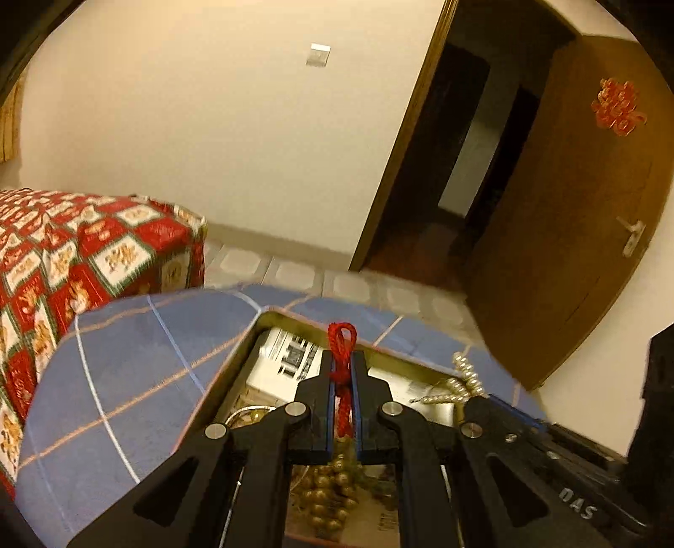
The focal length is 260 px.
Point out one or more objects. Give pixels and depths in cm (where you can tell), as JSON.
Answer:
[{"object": "pearls", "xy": [469, 374]}, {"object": "open tin", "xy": [235, 361], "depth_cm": 17.0}, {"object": "bed", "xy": [62, 261]}, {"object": "open brown door", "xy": [560, 203]}, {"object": "red cord", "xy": [342, 341]}, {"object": "printed card", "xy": [290, 357], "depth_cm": 21.3}]

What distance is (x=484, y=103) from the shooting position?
1.96m

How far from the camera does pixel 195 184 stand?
112.1cm

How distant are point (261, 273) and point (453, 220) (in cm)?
255.8

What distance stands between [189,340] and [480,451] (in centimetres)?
22.6

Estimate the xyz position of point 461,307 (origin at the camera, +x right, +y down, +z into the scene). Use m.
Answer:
(0.769, 0.107, 1.504)

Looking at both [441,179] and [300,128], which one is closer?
[300,128]

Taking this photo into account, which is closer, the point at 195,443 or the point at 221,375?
the point at 195,443

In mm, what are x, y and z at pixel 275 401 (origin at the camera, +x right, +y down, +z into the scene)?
(-50, 87, 185)

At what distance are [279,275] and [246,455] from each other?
1.27 m

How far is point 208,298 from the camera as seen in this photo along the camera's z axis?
248mm

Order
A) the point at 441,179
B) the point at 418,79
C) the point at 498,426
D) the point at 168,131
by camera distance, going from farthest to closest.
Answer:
the point at 441,179
the point at 168,131
the point at 418,79
the point at 498,426

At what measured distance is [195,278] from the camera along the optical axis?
42.0cm

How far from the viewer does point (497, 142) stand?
2236 mm

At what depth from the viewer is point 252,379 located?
19.2 centimetres

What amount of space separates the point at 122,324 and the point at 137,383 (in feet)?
0.22

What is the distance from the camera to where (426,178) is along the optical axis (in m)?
2.62

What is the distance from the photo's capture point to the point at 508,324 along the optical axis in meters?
1.15
